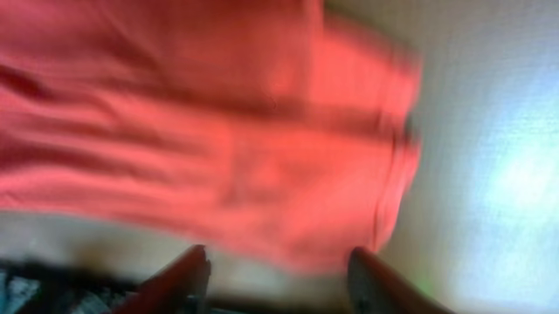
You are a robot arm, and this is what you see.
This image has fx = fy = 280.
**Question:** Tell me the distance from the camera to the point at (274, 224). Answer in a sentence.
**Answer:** The distance from the camera to the point at (274, 224) is 8.7 inches.

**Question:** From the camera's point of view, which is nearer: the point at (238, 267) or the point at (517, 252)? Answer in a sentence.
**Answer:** The point at (238, 267) and the point at (517, 252) differ in depth, and the closer of them is the point at (517, 252).

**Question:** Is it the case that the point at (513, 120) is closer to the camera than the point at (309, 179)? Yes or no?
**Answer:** yes

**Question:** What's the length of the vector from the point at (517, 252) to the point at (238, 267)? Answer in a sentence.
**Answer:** Between the point at (517, 252) and the point at (238, 267), the distance is 8.5 inches.

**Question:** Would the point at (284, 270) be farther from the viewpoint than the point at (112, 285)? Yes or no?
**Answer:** no

